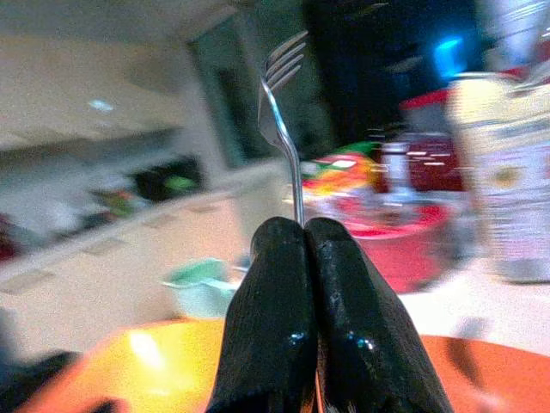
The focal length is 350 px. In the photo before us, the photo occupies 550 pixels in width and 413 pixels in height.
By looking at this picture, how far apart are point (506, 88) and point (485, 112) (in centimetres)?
4.1

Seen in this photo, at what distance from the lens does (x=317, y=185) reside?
0.599 m

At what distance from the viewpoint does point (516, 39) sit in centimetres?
50.0

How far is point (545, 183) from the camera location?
0.320 metres

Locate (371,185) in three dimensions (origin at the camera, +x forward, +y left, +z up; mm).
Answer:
(522, -145, 25)

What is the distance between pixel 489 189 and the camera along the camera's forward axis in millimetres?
346

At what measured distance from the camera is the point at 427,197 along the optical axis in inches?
18.19

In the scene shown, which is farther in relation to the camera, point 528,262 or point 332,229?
point 528,262

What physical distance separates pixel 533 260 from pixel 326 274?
369 mm

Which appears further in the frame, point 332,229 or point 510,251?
point 510,251

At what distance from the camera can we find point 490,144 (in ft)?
1.107

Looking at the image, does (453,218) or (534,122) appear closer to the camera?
(534,122)

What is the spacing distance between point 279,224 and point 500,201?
13.33 inches

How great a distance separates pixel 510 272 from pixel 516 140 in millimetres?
135

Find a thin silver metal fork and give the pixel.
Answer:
(271, 114)

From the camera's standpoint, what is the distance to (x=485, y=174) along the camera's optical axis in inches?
13.63

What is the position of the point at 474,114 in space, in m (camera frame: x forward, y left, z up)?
(0.354, -0.205, 0.089)

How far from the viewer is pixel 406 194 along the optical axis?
1.590 feet
